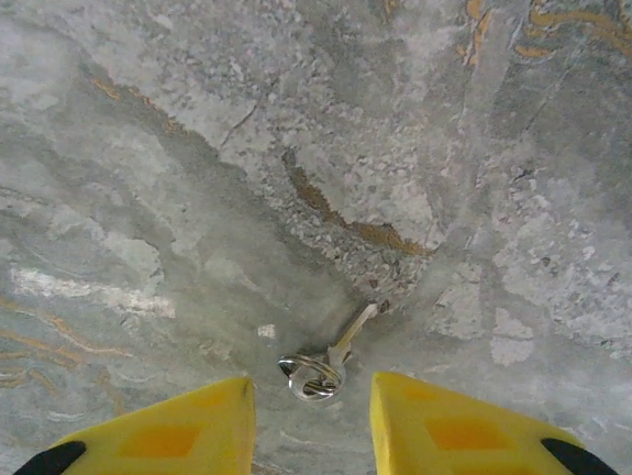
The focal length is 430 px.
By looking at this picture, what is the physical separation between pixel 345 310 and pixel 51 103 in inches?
2.94

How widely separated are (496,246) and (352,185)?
3.7 centimetres

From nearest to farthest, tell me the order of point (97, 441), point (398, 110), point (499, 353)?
point (97, 441) < point (398, 110) < point (499, 353)

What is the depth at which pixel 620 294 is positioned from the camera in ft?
0.35

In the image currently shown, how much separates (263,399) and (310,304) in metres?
0.03

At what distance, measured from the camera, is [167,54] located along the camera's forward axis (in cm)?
7.9

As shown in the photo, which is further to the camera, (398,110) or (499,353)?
(499,353)

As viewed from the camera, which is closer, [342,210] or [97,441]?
[97,441]

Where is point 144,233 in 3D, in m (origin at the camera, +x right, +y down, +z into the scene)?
(-0.037, -0.001, 0.091)

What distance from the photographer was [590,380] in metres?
0.11

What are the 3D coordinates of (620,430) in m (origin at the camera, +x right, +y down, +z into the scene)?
(0.085, 0.054, 0.121)

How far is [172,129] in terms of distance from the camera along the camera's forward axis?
8.4 cm

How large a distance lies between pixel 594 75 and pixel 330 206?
0.196 feet

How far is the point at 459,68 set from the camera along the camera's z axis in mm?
84

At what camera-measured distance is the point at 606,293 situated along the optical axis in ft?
0.34

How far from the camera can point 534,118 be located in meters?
0.09

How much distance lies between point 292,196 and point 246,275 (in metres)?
0.02

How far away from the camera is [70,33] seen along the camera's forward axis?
7.7 cm

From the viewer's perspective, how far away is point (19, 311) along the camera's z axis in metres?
0.09

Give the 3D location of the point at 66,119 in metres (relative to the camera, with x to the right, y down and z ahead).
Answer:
(-0.049, -0.023, 0.082)

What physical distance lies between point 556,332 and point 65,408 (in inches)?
4.86

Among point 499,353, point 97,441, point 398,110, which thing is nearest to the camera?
point 97,441
